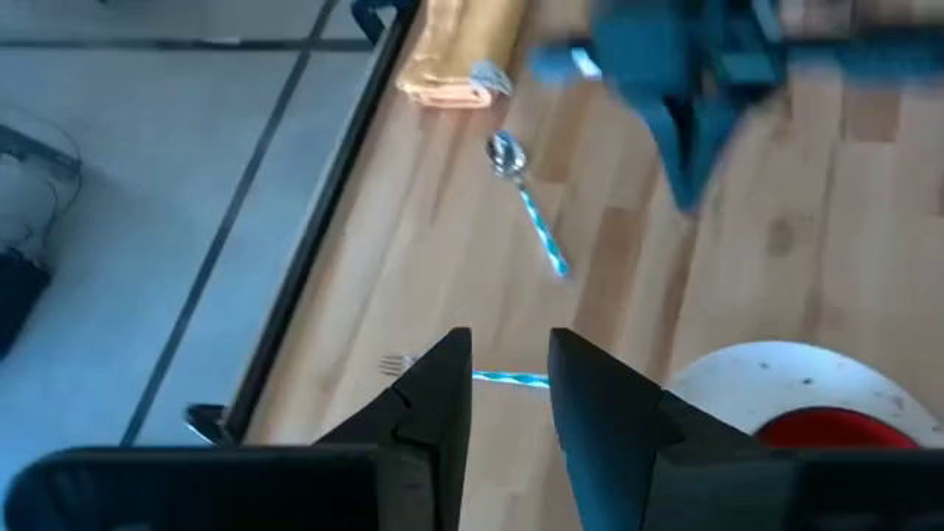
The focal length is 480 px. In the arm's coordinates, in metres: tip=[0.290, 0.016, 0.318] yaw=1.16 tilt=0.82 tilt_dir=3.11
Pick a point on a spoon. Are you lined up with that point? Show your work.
Spoon: at (506, 154)
Where the gripper would land if it went straight down: (635, 437)
Error right in the image: about -0.097 m
Error up in the image: about 0.294 m
Image right, in the arm's axes = (cos(yaw), sin(yaw)) = (cos(1.16), sin(1.16)) = (0.399, 0.917)
Image up, in the arm's axes = (-sin(yaw), cos(yaw)) = (-0.917, 0.399)
Move = error right * image right + error up * image up = -0.097 * (0.399, 0.917) + 0.294 * (-0.917, 0.399) = (-0.308, 0.028) m
Goal = tip + move = (0.290, 0.016) + (-0.308, 0.028) = (-0.018, 0.044) m
Distance to move = sqrt((-0.308)^2 + 0.028^2) = 0.309 m
Lined up (within 0.02 m)? 0.309 >= 0.02, so no
